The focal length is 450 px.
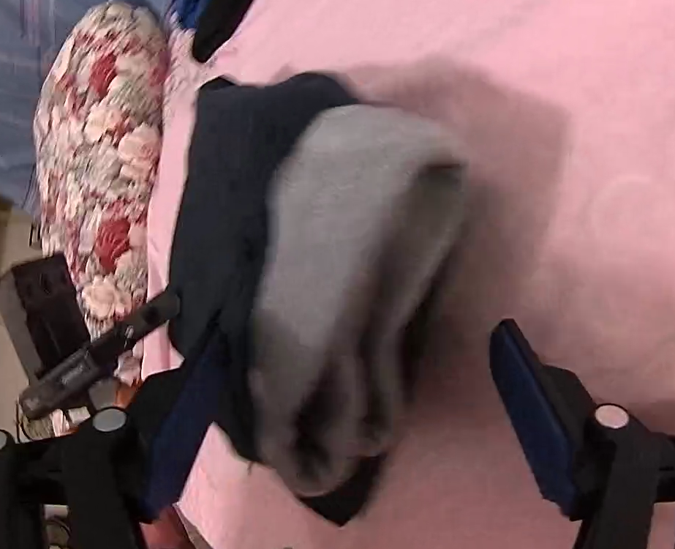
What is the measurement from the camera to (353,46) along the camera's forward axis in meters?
0.229

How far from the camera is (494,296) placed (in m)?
0.138

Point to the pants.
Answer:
[253, 173]

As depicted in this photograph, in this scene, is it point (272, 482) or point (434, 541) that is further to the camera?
point (272, 482)

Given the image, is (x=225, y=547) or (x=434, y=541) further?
(x=225, y=547)

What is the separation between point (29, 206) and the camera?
145.0 cm

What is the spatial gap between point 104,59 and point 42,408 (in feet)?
1.896

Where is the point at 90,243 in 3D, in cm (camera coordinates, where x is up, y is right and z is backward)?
(3.5, -36.8, -59.6)

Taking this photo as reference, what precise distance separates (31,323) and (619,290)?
1.120 feet

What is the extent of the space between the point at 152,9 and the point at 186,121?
0.330 m

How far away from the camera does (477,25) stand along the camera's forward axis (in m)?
0.155

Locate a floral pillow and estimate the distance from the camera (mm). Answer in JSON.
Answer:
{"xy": [99, 146], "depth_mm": 613}

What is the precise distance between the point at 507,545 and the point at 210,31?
1.621 feet

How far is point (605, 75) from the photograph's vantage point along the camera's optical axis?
0.109 meters

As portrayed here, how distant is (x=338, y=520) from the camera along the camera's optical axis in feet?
0.572

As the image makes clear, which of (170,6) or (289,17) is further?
(170,6)

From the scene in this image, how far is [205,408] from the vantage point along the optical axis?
10.0 centimetres

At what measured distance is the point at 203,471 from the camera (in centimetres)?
32.4

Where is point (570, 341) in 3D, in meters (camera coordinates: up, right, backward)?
(-0.021, 0.064, -0.114)
